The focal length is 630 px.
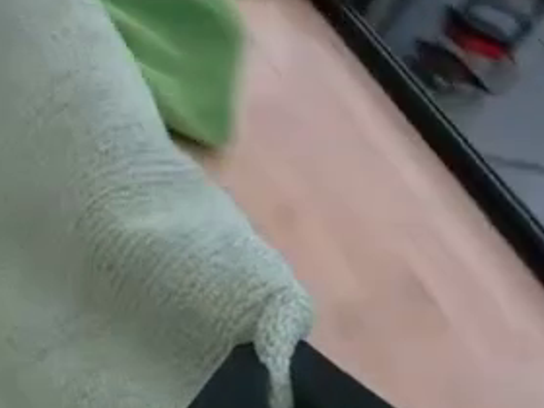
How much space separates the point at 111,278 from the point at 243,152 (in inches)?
9.66

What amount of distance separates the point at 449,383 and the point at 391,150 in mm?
206

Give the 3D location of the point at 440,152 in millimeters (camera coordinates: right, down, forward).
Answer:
(126, -38, 502)

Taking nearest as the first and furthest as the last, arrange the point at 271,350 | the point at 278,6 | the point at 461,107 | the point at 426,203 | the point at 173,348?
the point at 271,350
the point at 173,348
the point at 426,203
the point at 278,6
the point at 461,107

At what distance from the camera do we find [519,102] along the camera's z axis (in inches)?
150.57

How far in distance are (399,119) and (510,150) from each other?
2.916 metres

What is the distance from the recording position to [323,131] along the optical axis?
0.442 meters

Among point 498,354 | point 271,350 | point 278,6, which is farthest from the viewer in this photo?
point 278,6

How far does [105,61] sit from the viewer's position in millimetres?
155

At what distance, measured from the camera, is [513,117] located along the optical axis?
3596mm

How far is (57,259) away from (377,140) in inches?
14.02

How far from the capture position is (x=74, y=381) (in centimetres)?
13.3

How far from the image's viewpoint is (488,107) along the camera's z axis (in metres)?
3.527

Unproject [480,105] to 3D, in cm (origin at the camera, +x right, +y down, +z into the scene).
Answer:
(108.5, -50.6, 350.6)

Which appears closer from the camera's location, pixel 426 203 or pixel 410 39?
pixel 426 203

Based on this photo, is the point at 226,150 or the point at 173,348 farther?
the point at 226,150

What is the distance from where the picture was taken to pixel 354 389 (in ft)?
0.278

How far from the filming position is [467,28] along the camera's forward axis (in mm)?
3356

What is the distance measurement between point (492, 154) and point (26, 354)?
315.7 cm

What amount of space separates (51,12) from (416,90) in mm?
422

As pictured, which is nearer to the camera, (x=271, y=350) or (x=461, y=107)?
(x=271, y=350)

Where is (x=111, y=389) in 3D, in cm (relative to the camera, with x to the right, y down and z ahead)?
(-3.4, 3.9, 12.6)

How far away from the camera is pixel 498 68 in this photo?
355.3 cm
